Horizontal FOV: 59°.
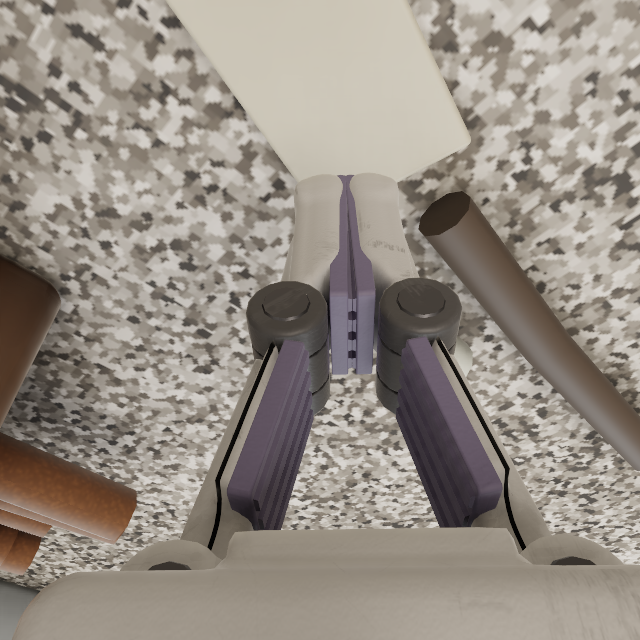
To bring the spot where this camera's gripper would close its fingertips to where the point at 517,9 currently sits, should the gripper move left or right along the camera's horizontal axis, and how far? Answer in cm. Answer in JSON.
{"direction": "right", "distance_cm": 4.8}

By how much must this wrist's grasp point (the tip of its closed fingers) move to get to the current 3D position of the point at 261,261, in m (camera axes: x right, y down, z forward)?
(-0.029, -0.005, 0.080)

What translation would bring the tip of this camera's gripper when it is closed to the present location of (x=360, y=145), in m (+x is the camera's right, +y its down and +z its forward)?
(0.006, -0.037, 0.042)

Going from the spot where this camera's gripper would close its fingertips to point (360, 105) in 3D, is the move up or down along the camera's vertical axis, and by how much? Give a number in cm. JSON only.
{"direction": "up", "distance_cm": 4.7}

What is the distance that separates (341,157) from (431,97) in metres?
0.032

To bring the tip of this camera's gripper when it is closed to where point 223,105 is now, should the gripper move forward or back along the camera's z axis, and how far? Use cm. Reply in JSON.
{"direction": "forward", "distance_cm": 3.8}

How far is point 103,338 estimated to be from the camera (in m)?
0.245

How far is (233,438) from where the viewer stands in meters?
0.083

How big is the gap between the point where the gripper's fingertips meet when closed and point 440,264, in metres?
0.090

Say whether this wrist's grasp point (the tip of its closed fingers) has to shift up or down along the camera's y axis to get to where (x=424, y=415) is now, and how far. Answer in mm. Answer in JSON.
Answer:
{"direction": "down", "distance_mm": 33}

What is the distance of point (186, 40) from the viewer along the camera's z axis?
160 millimetres

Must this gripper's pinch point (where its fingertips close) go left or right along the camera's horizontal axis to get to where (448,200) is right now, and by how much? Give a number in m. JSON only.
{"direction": "right", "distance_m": 0.037}

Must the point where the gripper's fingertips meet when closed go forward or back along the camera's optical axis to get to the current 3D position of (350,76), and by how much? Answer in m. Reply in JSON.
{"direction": "forward", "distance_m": 0.027}

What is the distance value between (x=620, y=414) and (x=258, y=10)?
22.0 cm

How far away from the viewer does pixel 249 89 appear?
16.5cm

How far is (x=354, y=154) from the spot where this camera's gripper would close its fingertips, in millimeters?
56

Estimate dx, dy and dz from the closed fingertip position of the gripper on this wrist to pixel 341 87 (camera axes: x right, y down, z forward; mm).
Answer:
(0, -51, 29)

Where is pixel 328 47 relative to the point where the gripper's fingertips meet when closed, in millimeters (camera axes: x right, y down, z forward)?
(-4, -59, 22)

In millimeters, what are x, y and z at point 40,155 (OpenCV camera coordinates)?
(-92, -54, 185)

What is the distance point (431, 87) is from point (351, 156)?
3.1 centimetres
